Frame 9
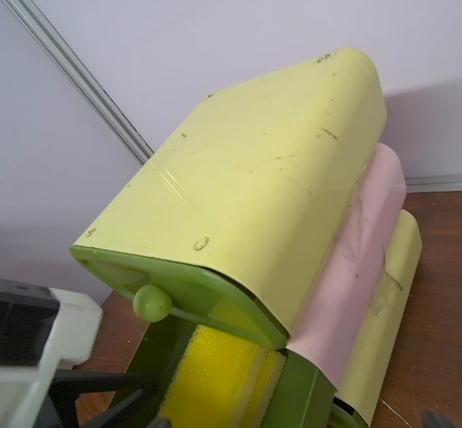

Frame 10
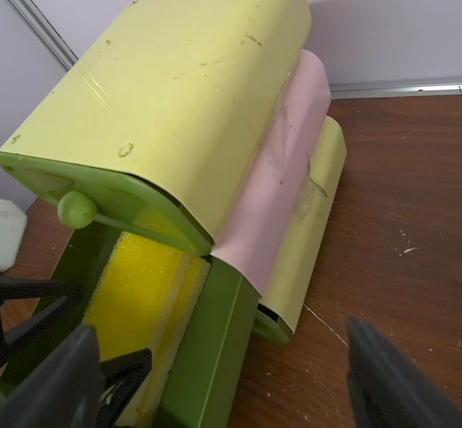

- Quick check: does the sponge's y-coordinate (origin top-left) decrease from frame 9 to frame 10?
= yes
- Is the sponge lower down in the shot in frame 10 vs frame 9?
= no
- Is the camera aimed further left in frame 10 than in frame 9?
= no
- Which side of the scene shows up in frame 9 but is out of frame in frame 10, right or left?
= left
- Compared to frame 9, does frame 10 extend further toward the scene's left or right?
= right
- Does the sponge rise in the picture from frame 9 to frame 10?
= yes
